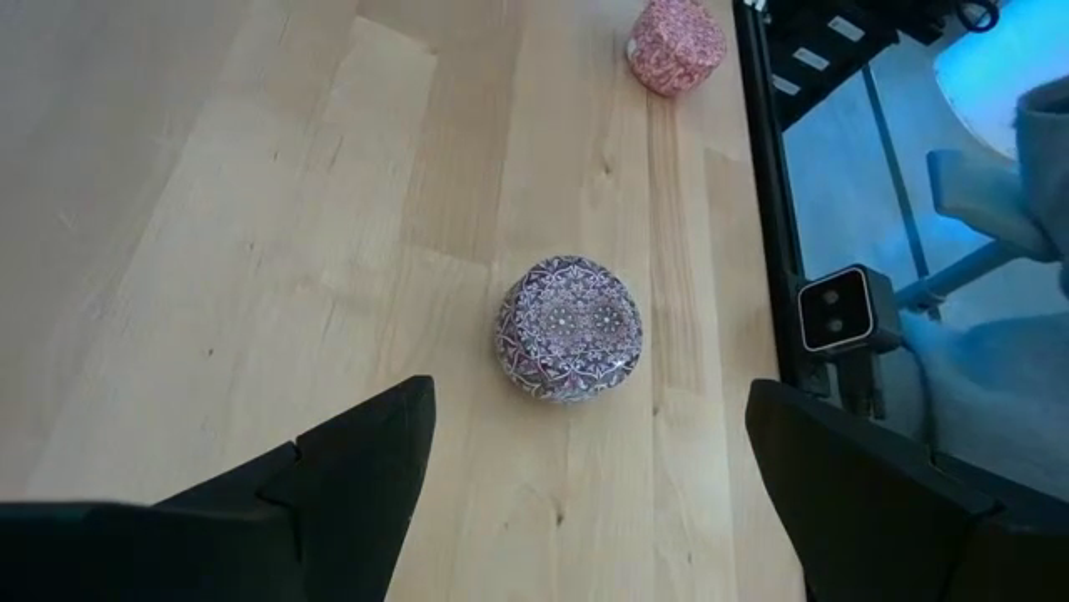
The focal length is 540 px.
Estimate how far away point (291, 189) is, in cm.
24.5
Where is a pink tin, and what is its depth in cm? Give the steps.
Pixel: (677, 44)
Edge pixels: (627, 48), (725, 48)
Apparent span = 725 - 627 = 98 px
Actual span: about 6.6 cm
Depth = focal length * actual span / apparent span = 540 * 6.6 / 98 = 36.4 cm
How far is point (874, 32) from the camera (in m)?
0.612
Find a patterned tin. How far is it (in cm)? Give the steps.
Pixel: (570, 328)
Edge pixels: (533, 265), (597, 394)
Apparent span = sqrt((597 - 533)^2 + (394 - 265)^2) = 144 px
Actual span: about 6.1 cm
Depth = focal length * actual span / apparent span = 540 * 6.1 / 144 = 22.9 cm
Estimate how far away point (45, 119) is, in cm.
21.3
